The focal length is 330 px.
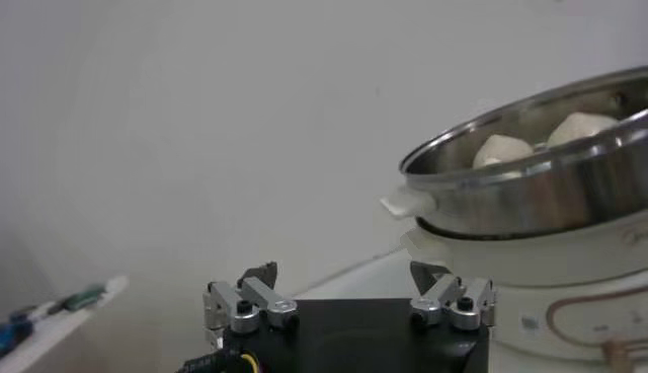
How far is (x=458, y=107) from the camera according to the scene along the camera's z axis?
26.70 inches

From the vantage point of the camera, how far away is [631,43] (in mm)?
672

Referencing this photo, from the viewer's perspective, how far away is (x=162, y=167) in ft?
2.202

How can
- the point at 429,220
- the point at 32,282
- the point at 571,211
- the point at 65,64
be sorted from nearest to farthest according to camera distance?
the point at 571,211
the point at 429,220
the point at 65,64
the point at 32,282

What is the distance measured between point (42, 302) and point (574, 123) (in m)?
1.016

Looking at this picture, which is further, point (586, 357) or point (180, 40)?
point (180, 40)

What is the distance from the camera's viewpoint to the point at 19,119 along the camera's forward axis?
0.641 meters

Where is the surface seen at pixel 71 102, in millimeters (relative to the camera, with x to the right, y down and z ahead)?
(-498, -168, 640)

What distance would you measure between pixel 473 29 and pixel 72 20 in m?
0.763

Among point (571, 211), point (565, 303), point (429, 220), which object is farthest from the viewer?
point (429, 220)

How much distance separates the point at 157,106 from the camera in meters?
0.650

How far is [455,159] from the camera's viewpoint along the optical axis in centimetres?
50.8

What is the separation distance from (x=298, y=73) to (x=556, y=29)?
0.524 metres

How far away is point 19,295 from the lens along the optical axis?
27.67 inches

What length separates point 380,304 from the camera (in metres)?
0.175

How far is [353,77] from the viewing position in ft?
2.156

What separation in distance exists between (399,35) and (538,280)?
1.692ft

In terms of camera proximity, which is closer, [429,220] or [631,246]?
[631,246]

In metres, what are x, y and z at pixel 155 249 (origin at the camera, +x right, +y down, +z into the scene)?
(-0.364, 0.127, 0.700)

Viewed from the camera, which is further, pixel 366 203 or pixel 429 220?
pixel 366 203

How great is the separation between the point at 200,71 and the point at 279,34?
0.552ft

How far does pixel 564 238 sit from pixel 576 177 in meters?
0.054

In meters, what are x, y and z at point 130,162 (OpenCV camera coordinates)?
(-0.397, -0.054, 0.666)
